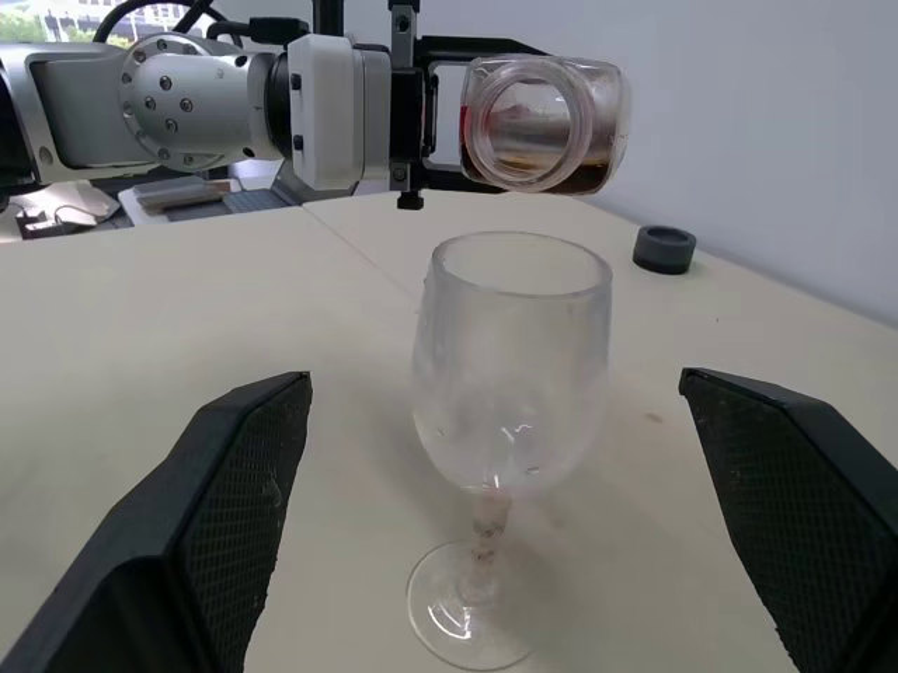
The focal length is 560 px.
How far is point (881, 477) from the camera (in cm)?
6.4
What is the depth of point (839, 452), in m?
0.07
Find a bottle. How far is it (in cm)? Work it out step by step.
Pixel: (543, 126)
Endpoints: (460, 119), (627, 129)
Size in the image = sqrt((627 - 460)^2 + (129 - 119)^2) = 167 px
Actual size ≈ 6.2 cm
Depth = focal length * actual size / size in the image = 560 * 6.2 / 167 = 20.8 cm
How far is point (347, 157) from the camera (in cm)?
22.1
